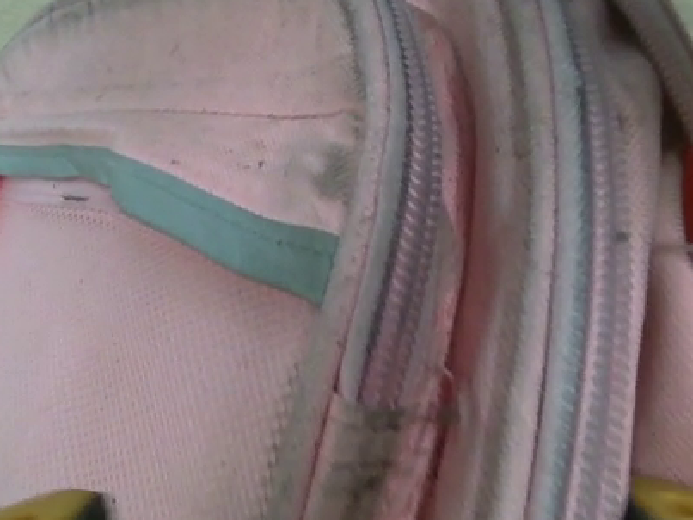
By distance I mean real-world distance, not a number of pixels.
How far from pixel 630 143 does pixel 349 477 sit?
5.8 cm

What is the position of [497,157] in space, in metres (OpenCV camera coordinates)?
(0.021, -0.014, 0.093)

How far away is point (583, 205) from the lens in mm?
84

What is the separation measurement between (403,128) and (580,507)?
0.175 feet

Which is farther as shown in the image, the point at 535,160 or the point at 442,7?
the point at 442,7

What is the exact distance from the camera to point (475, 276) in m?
0.092

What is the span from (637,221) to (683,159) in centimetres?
1.8

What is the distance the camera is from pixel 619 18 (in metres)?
0.102

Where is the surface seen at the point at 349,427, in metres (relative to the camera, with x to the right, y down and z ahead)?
(0.000, 0.021, 0.085)

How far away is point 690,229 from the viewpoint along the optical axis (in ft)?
0.305

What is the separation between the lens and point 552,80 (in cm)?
9.0

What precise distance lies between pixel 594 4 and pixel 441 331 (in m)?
0.055

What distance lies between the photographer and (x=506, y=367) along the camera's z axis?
0.082 meters

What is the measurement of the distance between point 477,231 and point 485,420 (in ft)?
0.087

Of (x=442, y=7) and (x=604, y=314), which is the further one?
(x=442, y=7)

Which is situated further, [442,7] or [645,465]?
[442,7]

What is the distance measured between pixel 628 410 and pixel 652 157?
35 mm

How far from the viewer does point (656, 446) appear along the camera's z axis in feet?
0.285

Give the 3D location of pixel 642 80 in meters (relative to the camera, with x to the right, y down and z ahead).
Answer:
(0.043, -0.026, 0.097)

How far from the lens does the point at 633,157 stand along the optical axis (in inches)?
3.57

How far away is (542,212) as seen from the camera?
84 mm
